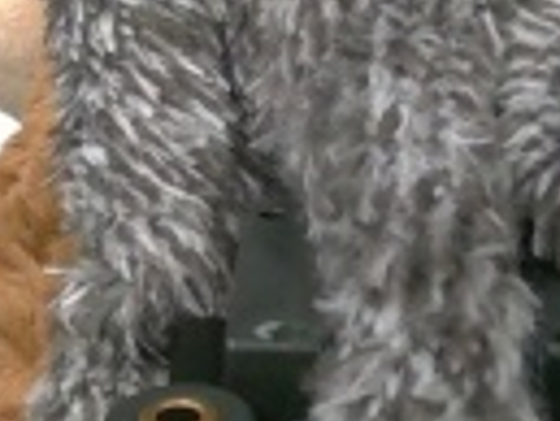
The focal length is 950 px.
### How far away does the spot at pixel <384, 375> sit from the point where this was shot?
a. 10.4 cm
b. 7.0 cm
b

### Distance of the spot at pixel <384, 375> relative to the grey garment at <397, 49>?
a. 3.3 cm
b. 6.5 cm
a

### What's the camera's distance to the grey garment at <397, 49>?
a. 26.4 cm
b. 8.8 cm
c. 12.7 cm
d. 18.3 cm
b

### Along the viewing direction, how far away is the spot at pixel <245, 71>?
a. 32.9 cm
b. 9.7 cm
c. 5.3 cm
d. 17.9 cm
b

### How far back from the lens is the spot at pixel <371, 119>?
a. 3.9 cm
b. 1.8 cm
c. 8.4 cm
c

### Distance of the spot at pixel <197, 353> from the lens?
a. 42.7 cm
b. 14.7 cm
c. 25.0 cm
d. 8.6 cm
d

